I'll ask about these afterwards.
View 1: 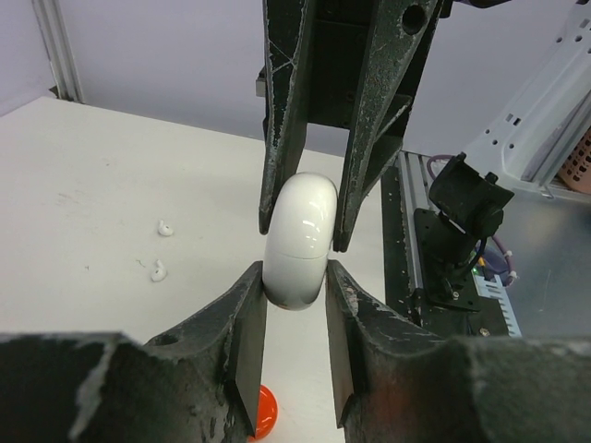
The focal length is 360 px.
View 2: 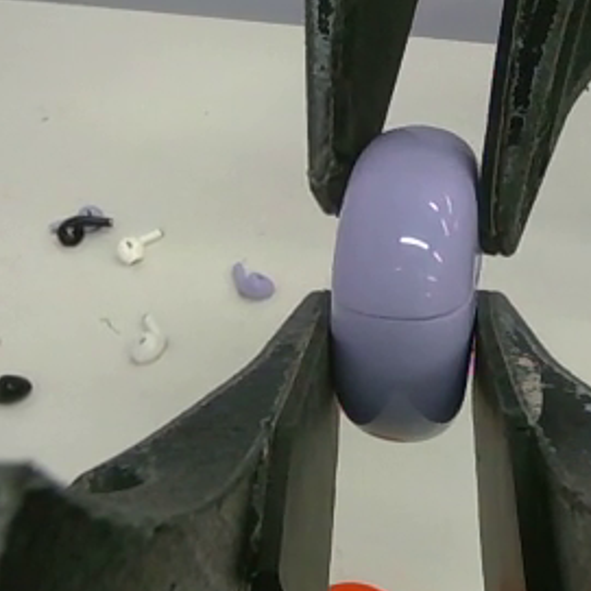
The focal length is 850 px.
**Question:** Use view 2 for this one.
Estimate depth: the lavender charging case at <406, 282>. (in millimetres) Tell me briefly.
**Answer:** Somewhere near 115 millimeters.

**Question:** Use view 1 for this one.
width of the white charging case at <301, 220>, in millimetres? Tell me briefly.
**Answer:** Roughly 20 millimeters.

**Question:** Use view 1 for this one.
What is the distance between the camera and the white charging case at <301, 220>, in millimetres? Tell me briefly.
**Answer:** Close to 109 millimeters.

